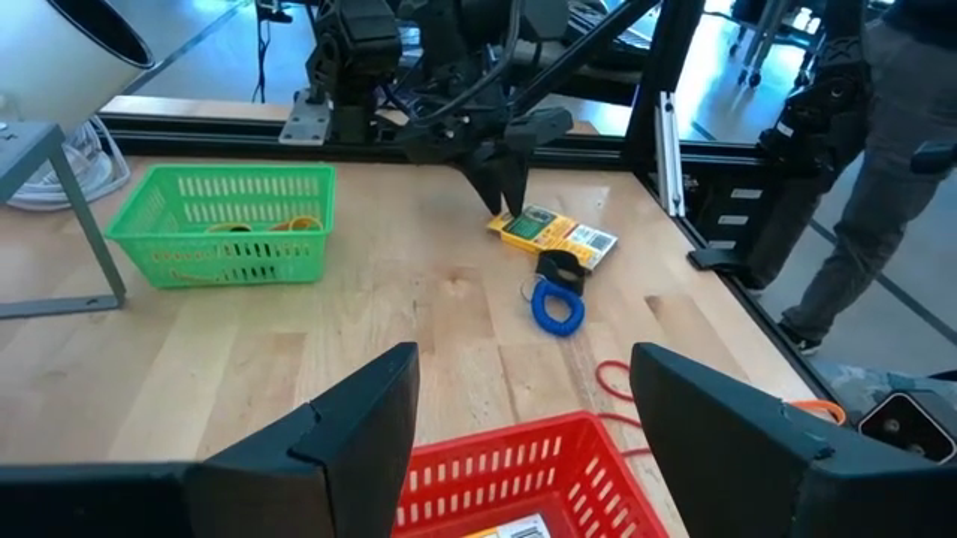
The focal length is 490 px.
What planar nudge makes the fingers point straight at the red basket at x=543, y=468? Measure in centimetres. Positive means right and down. 2.2, 13.0
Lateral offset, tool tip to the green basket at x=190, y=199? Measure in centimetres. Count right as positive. -27.2
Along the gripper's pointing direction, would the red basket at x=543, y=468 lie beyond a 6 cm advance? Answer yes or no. Yes.
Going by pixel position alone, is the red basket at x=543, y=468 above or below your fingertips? Below.
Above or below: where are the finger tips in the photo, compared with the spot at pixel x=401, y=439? Above.
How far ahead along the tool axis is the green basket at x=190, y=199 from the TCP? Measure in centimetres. 32.8
